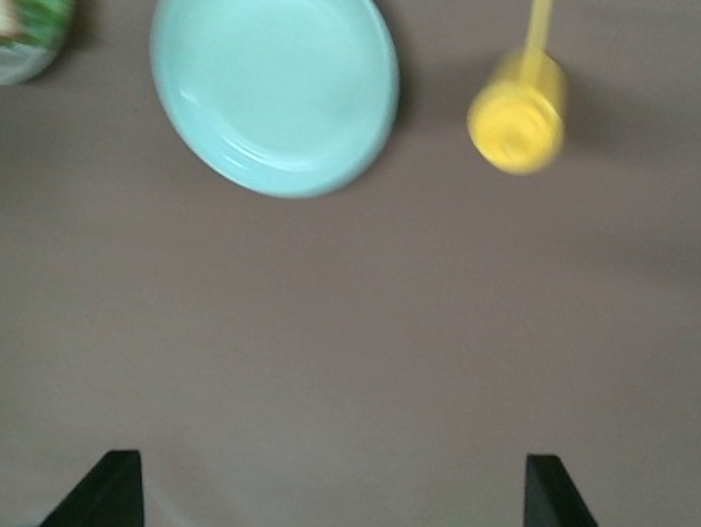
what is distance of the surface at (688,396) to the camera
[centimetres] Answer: About 54.3 cm from the camera.
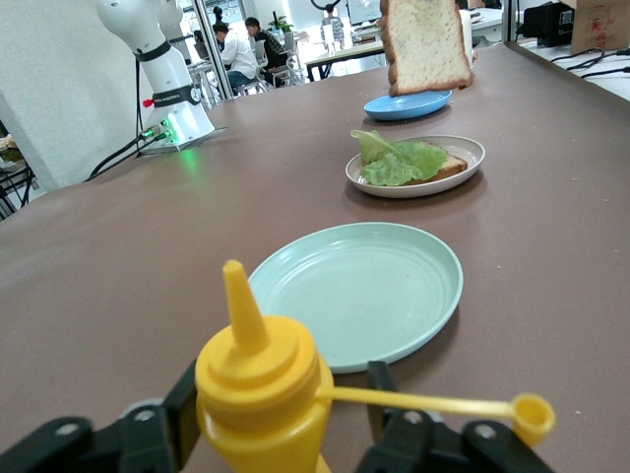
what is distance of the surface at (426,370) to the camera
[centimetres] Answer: About 27.1 cm from the camera.
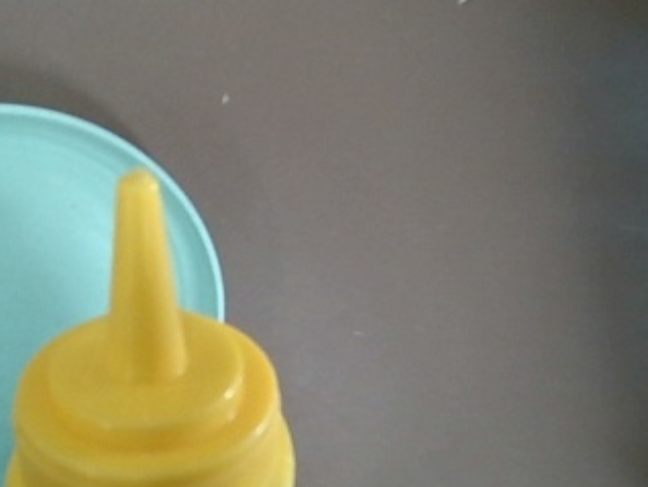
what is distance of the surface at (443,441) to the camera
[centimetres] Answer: About 48.9 cm from the camera.
